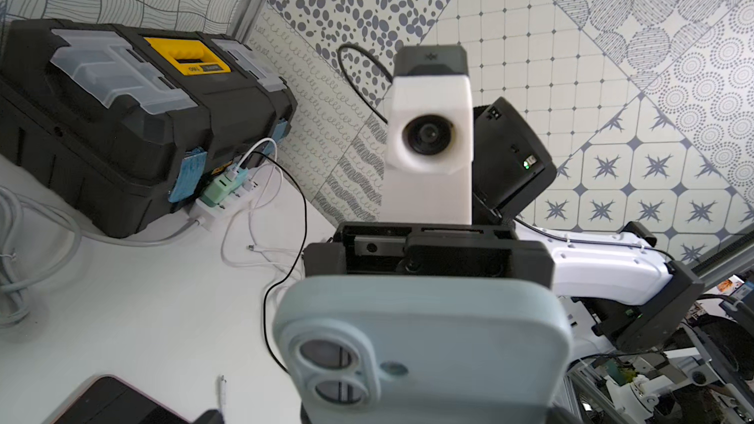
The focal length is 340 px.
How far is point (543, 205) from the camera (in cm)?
70.4
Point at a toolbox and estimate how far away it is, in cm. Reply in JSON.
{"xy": [129, 111], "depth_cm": 37.7}
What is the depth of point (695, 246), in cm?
65.8
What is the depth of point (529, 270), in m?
0.153
